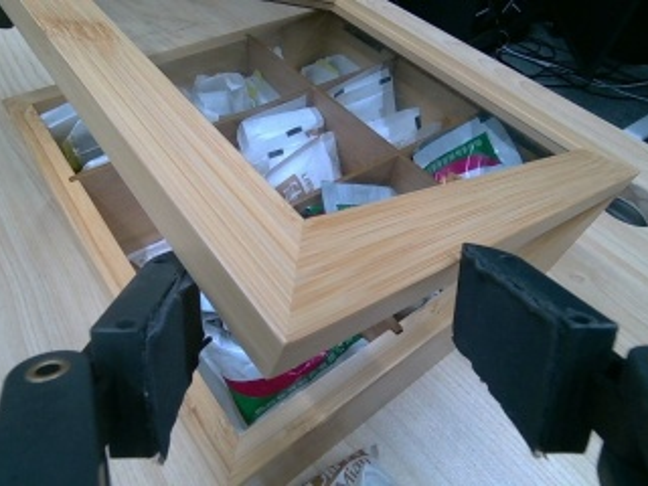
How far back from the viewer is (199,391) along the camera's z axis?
0.463ft

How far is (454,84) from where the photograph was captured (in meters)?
0.27

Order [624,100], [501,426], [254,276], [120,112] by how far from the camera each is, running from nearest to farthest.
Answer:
[254,276], [120,112], [501,426], [624,100]

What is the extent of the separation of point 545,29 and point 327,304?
2336mm

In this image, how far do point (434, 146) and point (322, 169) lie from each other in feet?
0.20

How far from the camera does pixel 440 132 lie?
0.784ft

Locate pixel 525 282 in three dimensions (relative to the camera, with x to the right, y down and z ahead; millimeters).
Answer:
(36, 7, 82)

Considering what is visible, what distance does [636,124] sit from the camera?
5.153 ft

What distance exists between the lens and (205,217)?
8.9 centimetres

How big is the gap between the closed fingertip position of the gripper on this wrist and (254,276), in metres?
0.03

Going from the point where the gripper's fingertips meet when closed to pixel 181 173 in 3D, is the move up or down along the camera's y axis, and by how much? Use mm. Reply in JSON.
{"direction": "up", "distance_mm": 22}

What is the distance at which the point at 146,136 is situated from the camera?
104 mm

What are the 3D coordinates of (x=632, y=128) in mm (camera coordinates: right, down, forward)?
(1031, -384, 1550)

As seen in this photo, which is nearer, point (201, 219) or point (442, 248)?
point (201, 219)

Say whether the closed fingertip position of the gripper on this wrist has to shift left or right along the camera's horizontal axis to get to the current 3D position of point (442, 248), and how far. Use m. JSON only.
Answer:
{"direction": "right", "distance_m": 0.029}

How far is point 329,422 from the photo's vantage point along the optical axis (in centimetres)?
14.9

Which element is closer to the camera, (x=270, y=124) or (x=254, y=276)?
(x=254, y=276)

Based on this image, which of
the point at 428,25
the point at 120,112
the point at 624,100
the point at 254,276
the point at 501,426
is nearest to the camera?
the point at 254,276

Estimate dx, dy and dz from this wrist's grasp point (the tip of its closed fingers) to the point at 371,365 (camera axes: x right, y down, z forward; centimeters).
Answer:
(1.6, 3.6, 4.3)

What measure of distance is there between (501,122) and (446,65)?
2.04 inches

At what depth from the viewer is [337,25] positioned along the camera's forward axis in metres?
0.32

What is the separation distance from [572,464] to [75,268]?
0.28 m

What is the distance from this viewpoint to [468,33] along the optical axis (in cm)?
160.5

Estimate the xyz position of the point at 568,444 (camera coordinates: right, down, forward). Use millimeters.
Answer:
(39, 33, 74)

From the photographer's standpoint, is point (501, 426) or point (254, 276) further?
point (501, 426)

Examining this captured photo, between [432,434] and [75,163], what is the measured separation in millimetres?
240

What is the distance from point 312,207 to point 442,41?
14.00 inches
